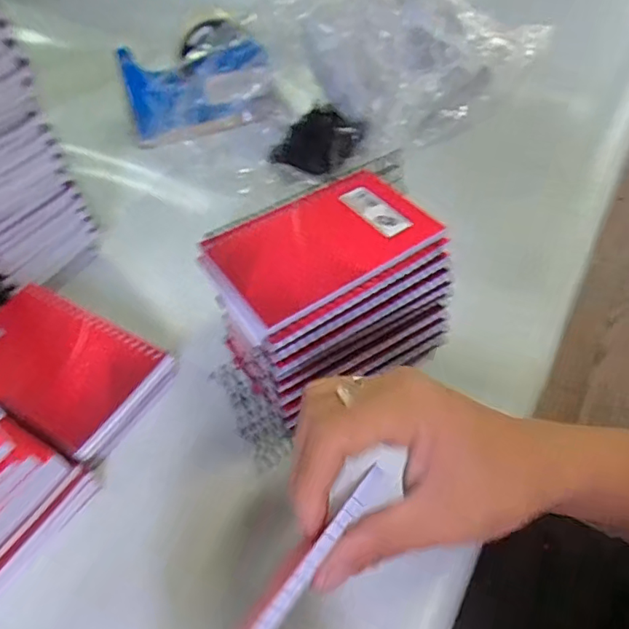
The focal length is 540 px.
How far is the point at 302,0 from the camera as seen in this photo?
99.5 centimetres

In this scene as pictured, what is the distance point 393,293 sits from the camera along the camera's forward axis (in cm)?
32.7

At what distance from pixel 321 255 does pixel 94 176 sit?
0.308m

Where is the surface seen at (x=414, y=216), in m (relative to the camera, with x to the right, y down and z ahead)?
(0.063, -0.061, 0.338)

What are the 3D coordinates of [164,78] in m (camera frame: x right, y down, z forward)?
(-0.151, -0.237, 0.541)

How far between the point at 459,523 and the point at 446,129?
1.513ft

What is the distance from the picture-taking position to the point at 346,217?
1.119 ft

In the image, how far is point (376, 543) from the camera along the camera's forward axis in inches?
7.99

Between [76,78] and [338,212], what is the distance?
597 millimetres

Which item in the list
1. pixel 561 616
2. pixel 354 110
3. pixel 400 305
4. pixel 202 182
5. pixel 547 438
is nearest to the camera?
pixel 547 438

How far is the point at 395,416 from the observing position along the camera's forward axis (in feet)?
0.683

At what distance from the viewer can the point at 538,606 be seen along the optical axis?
39.1 cm

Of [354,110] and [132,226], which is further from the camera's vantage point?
[354,110]

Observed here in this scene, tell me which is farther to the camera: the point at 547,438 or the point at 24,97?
the point at 24,97

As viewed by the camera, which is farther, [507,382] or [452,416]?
[507,382]

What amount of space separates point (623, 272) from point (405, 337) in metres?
1.159

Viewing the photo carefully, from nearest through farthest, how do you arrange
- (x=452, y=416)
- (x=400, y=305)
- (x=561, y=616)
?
(x=452, y=416)
(x=400, y=305)
(x=561, y=616)

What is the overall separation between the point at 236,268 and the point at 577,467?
20.2 cm

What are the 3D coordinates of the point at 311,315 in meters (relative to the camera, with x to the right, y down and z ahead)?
(-0.001, 0.001, 0.300)

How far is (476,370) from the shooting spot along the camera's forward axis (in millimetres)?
393

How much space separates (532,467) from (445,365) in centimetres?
16.9

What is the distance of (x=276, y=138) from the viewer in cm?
54.1

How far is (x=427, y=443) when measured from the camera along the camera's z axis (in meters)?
0.207
